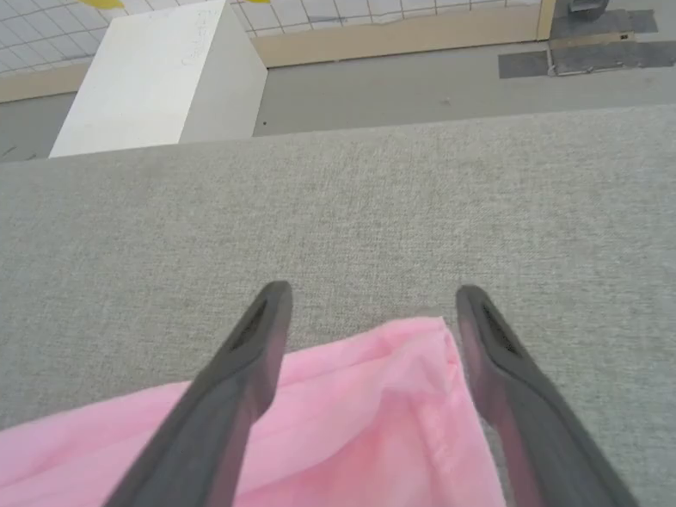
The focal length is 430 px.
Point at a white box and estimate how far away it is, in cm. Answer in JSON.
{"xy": [162, 77], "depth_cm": 60.1}
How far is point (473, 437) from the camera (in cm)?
13.1
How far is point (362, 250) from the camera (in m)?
0.178
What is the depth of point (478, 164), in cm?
18.9
